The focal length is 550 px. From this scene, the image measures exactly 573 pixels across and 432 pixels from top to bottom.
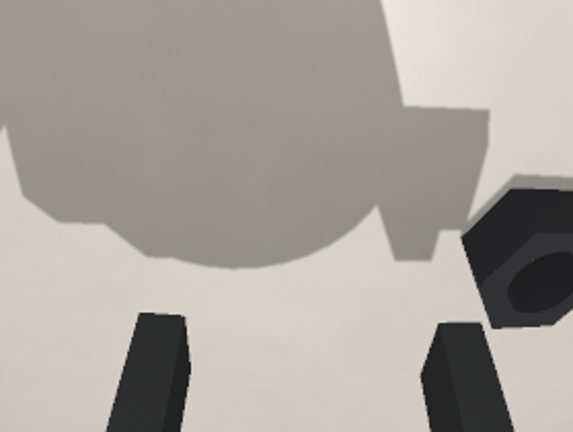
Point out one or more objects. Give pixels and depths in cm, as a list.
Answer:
- nut (524, 239): 13.6 cm

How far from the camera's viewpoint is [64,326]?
18.5 centimetres

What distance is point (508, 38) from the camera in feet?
0.397

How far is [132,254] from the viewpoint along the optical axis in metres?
0.162

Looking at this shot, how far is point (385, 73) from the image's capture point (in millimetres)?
127
